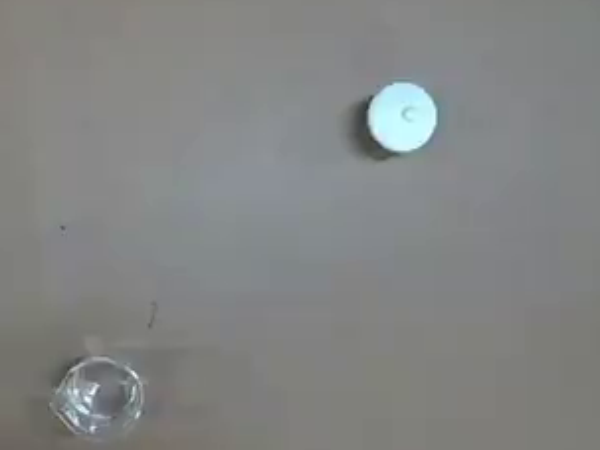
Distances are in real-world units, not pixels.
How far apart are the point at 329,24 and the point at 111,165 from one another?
0.668ft

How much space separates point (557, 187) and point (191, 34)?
1.031 ft

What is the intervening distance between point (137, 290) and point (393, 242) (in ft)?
0.67

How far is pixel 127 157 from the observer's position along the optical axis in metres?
0.59

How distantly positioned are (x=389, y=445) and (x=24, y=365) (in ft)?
0.97

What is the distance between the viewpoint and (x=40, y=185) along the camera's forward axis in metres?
0.58

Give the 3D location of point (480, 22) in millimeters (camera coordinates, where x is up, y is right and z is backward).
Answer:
(159, 139, -643)

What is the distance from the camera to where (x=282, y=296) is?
1.995 ft

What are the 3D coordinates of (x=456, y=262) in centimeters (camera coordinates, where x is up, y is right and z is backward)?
(-3.1, 12.1, -63.3)

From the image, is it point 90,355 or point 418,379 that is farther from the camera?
point 418,379

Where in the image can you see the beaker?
(96,397)

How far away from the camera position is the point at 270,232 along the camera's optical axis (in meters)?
0.61

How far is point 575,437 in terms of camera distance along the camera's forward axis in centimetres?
64.6

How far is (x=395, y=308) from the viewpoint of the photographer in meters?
0.62

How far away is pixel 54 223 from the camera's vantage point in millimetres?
579

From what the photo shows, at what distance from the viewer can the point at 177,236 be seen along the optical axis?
23.43 inches

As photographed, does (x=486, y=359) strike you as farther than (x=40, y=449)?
Yes
